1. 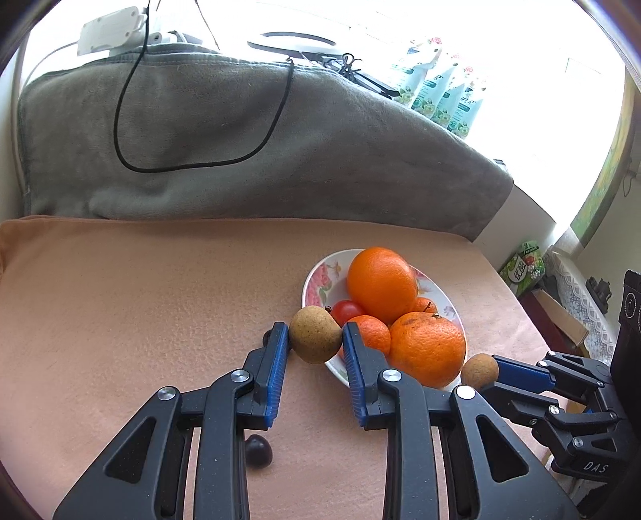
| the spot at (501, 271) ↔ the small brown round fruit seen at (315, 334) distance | 88 cm |
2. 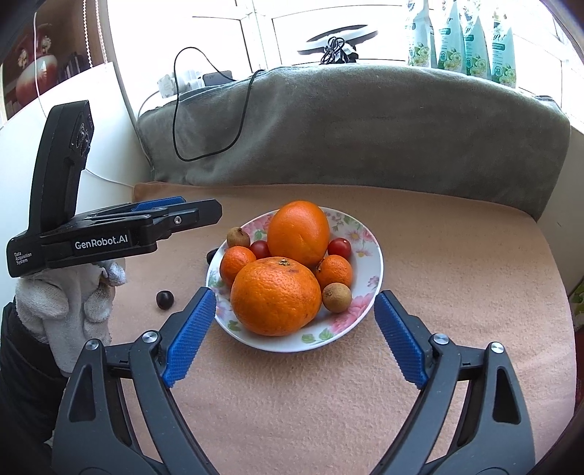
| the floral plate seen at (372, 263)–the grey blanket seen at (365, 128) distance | 17 cm |
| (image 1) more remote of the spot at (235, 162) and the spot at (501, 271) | the spot at (501, 271) |
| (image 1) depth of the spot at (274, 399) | 7 cm |
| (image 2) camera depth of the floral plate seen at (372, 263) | 20 cm |
